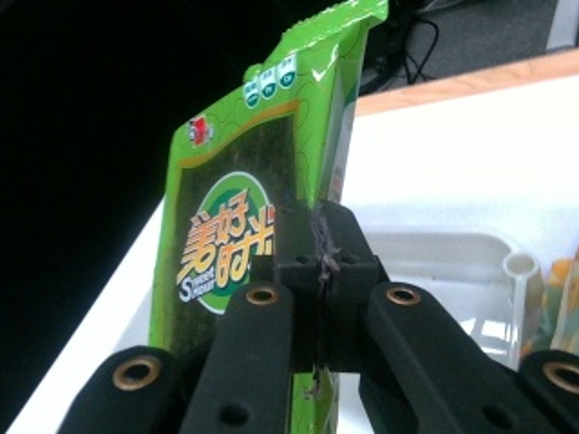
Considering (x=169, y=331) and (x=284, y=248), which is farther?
(x=169, y=331)

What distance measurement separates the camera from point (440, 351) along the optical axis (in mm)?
58

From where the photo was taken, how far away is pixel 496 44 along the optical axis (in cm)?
135.4

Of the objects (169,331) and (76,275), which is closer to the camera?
(169,331)

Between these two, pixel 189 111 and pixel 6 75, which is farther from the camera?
pixel 189 111

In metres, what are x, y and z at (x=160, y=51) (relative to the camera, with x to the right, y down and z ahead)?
(-0.410, -0.524, 1.221)

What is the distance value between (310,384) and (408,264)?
0.689 ft

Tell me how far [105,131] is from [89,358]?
2.794ft

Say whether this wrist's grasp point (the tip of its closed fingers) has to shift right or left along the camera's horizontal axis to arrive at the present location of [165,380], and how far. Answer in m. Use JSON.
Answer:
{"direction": "left", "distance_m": 0.021}

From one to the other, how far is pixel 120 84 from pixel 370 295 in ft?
4.094

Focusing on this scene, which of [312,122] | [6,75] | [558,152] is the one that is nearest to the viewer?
[312,122]

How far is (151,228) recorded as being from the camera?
0.532 meters

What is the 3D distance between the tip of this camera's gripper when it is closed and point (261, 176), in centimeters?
3.1

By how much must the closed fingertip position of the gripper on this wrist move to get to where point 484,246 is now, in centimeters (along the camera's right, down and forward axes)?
(11.1, 1.1, 12.5)

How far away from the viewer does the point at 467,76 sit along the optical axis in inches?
16.16

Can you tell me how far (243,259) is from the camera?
0.416 feet

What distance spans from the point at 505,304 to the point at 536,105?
172 mm

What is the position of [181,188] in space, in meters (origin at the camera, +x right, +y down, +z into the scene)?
(-0.049, -0.013, 0.176)

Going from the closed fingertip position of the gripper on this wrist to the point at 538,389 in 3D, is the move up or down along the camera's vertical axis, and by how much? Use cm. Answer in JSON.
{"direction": "down", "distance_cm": 1.7}

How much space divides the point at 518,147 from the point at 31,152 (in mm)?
1073

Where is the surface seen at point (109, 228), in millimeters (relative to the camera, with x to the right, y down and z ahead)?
(-524, 34, 1119)

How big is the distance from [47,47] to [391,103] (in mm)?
982

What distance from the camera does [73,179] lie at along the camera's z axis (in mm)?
1045

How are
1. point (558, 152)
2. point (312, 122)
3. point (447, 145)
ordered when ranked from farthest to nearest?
point (447, 145)
point (558, 152)
point (312, 122)

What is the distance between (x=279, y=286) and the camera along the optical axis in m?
0.075

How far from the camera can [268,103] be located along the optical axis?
0.433ft

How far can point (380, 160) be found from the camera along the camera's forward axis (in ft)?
1.215
